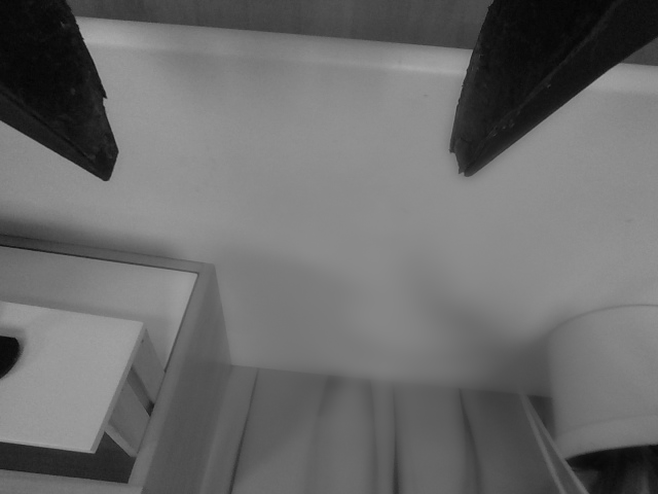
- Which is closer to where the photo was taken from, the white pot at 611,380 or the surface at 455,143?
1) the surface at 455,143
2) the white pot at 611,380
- 1)
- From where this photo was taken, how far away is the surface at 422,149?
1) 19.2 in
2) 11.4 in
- 2)
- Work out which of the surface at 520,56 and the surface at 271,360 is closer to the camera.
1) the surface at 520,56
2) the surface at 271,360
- 1)
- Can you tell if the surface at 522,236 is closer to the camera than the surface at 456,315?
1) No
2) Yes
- 2)
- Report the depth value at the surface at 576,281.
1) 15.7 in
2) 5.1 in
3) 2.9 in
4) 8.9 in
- 1)
